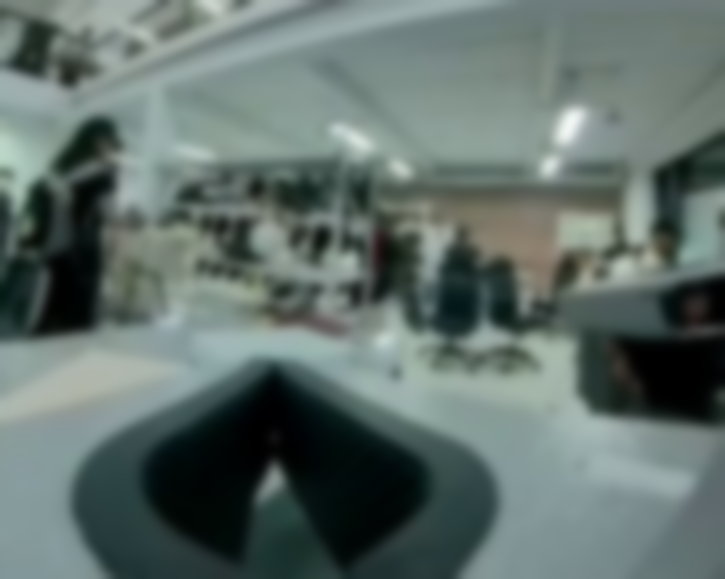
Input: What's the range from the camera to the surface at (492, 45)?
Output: 2.43 m
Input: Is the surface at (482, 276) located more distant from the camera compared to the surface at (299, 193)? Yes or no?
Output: yes
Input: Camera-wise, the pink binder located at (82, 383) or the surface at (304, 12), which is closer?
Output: the pink binder located at (82, 383)
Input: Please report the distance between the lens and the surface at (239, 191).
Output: 3.00 m
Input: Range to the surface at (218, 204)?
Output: 2.77 m
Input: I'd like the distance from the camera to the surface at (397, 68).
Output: 2.94 m
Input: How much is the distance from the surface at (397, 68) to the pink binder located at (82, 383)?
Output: 3.45 m
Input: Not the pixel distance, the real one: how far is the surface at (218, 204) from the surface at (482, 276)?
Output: 3.09 m
